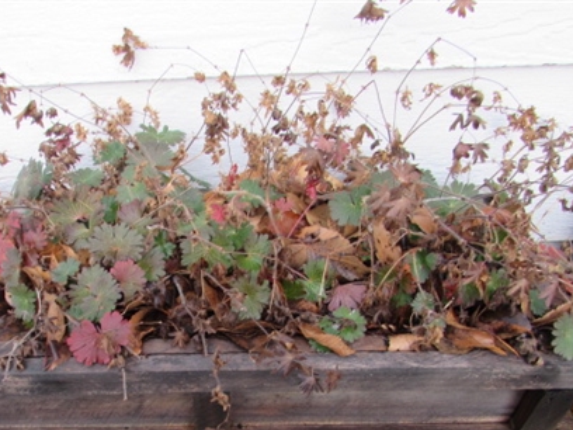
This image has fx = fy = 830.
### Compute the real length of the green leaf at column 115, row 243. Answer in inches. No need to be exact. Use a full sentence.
The actual length of the green leaf at column 115, row 243 is close to 2 inches.

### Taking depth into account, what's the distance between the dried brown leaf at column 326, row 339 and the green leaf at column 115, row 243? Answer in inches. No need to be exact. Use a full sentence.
The 3D distance between the dried brown leaf at column 326, row 339 and the green leaf at column 115, row 243 comes to 9 inches.

